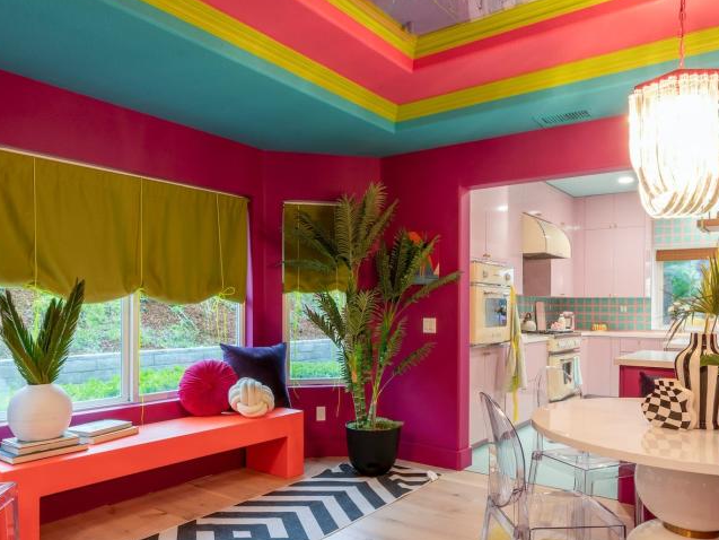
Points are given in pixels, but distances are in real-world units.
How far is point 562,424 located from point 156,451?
217 cm

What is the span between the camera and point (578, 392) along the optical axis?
4.76 metres

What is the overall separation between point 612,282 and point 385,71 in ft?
15.1

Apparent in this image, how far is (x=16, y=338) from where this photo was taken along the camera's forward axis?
109 inches

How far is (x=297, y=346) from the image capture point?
4.45m

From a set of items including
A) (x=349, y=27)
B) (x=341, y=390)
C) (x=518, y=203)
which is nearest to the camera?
(x=349, y=27)

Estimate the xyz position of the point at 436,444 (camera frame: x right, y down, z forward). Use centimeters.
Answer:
(58, 132, 416)

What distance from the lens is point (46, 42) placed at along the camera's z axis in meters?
2.66

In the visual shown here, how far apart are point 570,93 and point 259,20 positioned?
172cm

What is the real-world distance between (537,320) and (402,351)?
2770 millimetres

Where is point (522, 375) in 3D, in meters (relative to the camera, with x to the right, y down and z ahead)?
(1.46, 0.95, 4.92)

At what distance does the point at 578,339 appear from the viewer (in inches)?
247

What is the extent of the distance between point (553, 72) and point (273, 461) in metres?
3.03

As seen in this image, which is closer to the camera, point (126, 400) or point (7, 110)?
point (7, 110)

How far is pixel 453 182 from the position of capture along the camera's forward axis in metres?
4.21

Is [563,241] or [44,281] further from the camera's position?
[563,241]

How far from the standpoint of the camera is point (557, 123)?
3646mm

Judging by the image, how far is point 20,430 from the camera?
2.74 m

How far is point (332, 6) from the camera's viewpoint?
2.77 meters

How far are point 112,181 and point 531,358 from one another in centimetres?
388

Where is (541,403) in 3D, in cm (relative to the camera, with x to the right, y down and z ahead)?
(105, 77, 315)

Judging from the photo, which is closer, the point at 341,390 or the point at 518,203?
the point at 341,390

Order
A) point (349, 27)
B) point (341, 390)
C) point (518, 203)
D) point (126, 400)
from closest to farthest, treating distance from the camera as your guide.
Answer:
point (349, 27) → point (126, 400) → point (341, 390) → point (518, 203)
